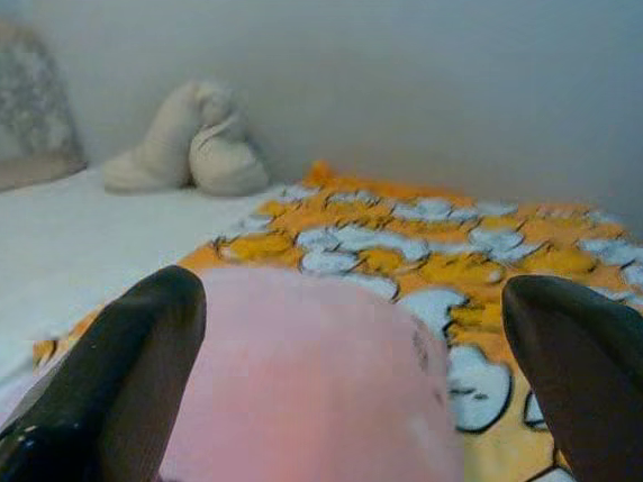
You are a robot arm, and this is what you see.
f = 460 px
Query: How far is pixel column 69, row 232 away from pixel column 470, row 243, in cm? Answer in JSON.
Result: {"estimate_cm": 79.8}
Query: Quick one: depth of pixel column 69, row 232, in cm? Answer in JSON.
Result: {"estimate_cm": 92.3}
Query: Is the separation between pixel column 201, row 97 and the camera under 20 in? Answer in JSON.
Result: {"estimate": false}
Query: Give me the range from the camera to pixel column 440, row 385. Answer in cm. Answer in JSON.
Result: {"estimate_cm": 31.3}
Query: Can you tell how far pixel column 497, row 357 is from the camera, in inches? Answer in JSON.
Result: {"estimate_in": 19.4}
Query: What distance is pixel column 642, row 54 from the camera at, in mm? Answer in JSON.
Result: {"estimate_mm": 1019}
